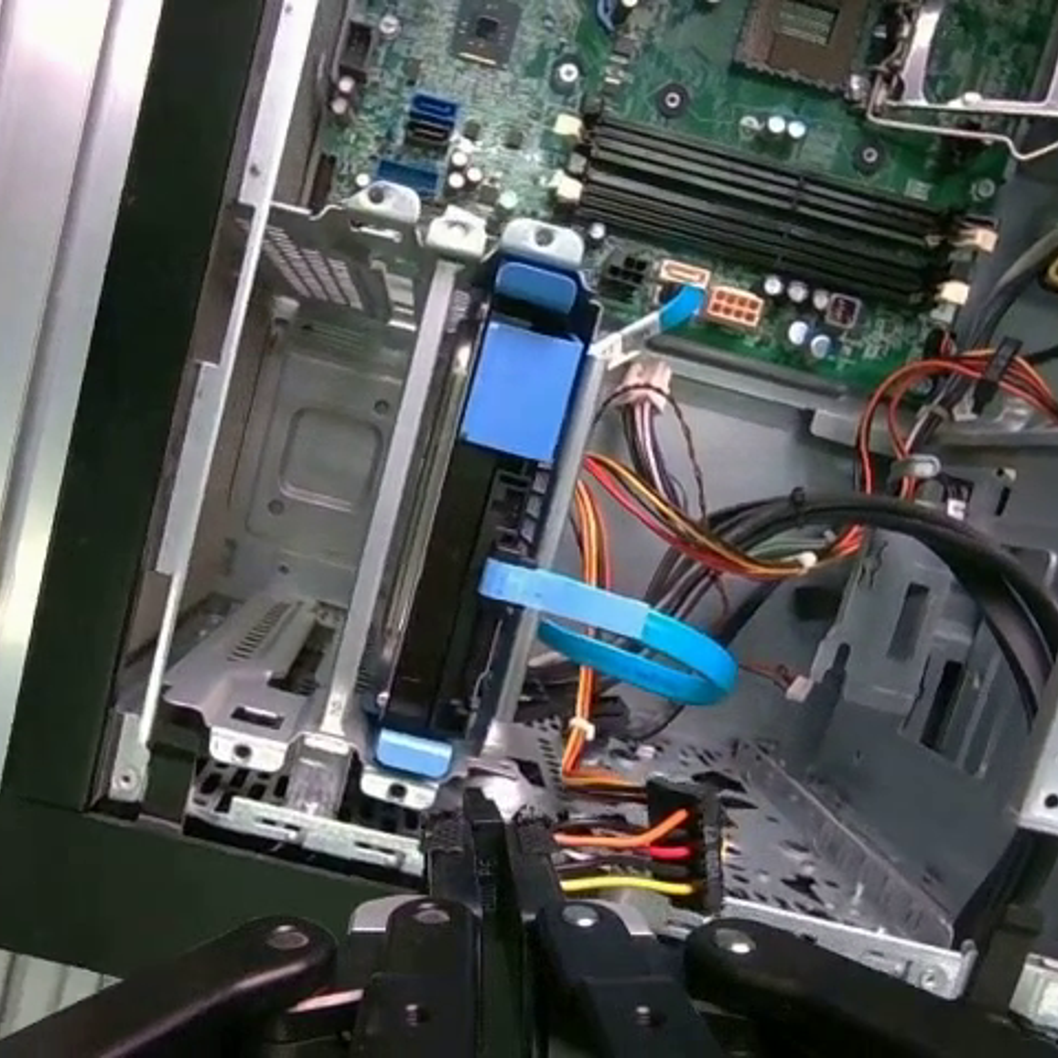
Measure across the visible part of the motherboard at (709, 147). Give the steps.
Actual size: about 23.9 cm
Endpoints: (342, 46), (983, 224)
Size in pixels = sqrt((983 - 342)^2 + (224 - 46)^2) = 665 px
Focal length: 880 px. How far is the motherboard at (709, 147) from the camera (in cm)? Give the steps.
Depth = focal length * actual size / size in pixels = 880 * 23.9 / 665 = 31.6 cm
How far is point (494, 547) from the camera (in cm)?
19.5
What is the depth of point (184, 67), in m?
0.164
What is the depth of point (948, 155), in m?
0.316
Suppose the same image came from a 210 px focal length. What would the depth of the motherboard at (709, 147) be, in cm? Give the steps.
Depth = focal length * actual size / size in pixels = 210 * 23.9 / 665 = 7.5 cm
